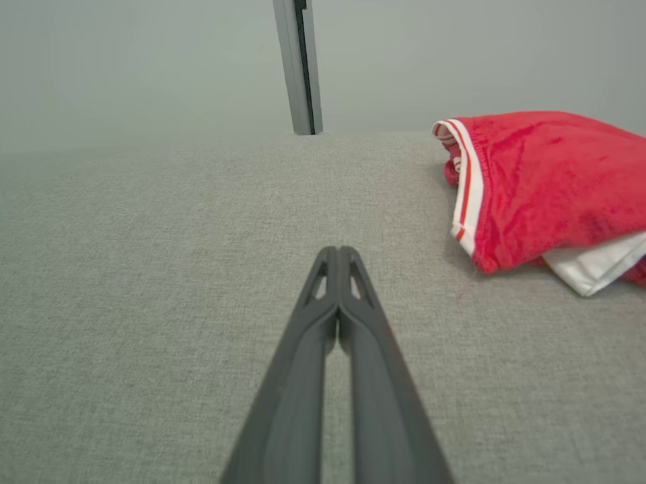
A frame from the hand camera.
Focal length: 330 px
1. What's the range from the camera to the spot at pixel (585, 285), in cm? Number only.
18.0
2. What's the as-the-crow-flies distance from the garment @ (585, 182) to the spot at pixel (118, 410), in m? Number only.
0.282
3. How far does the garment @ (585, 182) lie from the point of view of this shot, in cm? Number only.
18.4
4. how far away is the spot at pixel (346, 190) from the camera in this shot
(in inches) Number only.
11.2
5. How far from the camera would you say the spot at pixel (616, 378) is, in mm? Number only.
151
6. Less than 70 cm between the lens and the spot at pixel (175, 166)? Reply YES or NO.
YES
